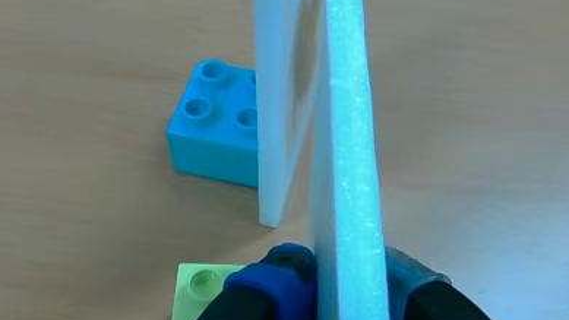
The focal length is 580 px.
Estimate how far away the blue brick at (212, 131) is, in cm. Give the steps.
Real size ≈ 3.6 cm
Opposite edges: (212, 60), (212, 178)
Size in the image = 178 - 60 = 118 px
Depth = focal length × real size / size in the image = 580 × 3.6 / 118 = 17.7 cm
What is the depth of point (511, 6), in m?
0.23
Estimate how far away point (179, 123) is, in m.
0.16
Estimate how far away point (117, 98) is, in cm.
19.4
